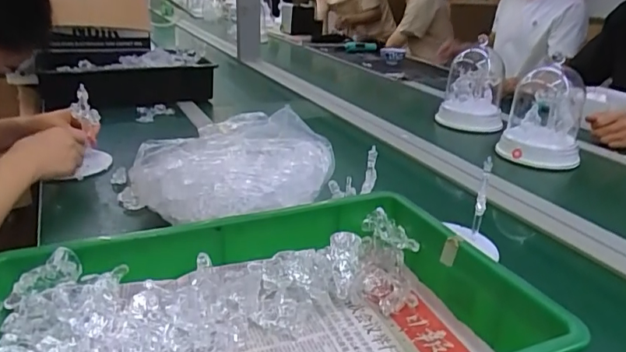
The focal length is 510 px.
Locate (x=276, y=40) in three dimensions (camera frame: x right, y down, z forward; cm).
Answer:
(-15.2, -55.9, 207.4)

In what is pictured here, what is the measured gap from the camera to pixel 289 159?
0.660m

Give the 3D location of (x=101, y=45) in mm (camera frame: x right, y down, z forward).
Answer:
(-603, -372, 1434)

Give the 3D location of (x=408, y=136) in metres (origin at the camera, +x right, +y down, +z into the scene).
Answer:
(0.206, -0.085, 1.092)

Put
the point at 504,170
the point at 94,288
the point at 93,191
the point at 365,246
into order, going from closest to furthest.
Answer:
1. the point at 94,288
2. the point at 365,246
3. the point at 93,191
4. the point at 504,170

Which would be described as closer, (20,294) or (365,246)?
(20,294)

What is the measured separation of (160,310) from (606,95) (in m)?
1.143

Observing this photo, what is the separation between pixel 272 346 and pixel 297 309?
39mm

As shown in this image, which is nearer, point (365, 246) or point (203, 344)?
point (203, 344)

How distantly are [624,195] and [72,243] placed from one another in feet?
4.121

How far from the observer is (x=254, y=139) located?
64.9 centimetres

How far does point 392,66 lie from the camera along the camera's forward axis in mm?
1753

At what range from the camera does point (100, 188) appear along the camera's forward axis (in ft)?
2.660

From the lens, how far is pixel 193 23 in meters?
2.575

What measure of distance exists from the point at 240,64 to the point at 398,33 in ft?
2.428

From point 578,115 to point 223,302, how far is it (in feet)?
2.555

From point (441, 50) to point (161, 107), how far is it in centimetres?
108.1

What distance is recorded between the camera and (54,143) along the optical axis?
0.755m

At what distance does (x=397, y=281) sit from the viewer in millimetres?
530

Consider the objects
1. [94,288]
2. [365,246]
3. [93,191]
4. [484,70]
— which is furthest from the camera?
[484,70]

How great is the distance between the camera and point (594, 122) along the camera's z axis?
1053 millimetres

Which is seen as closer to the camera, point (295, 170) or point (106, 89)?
point (295, 170)

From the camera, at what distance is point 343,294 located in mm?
514
